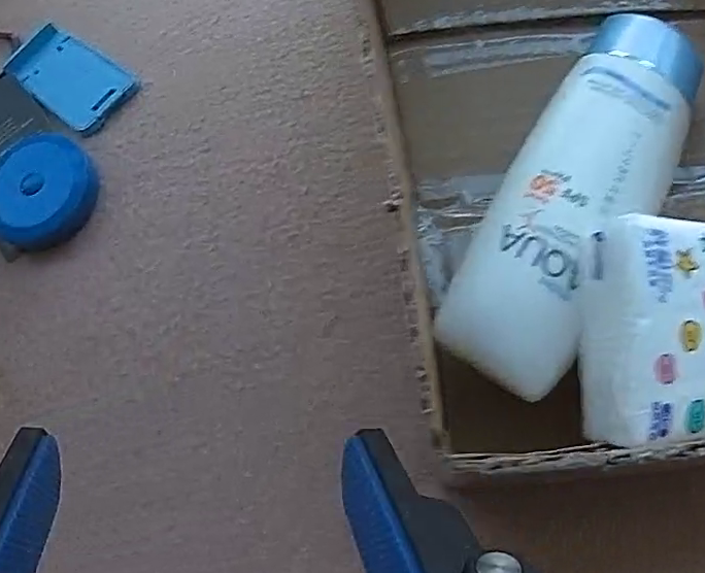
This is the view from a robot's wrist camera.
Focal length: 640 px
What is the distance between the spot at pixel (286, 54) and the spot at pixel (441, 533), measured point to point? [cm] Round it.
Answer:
They're about 21 cm apart.
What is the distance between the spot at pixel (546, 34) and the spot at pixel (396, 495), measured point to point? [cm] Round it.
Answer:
They're about 20 cm apart.
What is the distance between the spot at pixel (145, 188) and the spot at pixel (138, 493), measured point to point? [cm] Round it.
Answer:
They're about 12 cm apart.
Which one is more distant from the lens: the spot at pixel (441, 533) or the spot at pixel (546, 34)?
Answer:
The farther one is the spot at pixel (546, 34).
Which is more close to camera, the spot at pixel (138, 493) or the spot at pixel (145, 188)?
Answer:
Should be the spot at pixel (138, 493).
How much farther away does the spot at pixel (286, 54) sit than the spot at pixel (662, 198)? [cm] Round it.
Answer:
By about 7 cm.
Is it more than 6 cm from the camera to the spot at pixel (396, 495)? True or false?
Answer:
true
